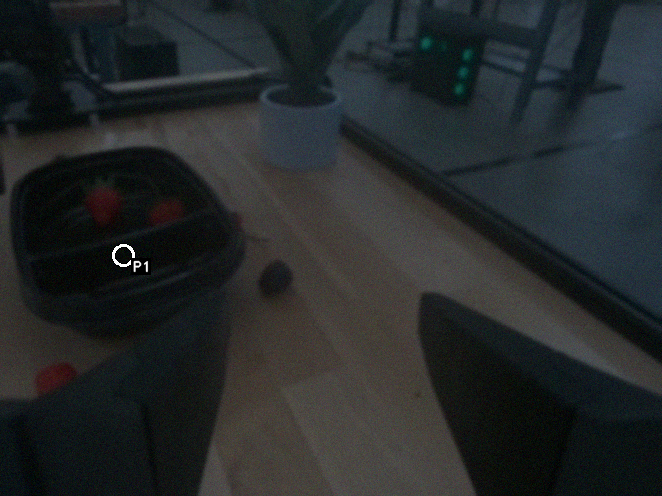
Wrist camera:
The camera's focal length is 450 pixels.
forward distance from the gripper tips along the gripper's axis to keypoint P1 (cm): 22.9
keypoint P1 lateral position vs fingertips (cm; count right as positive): -13.3
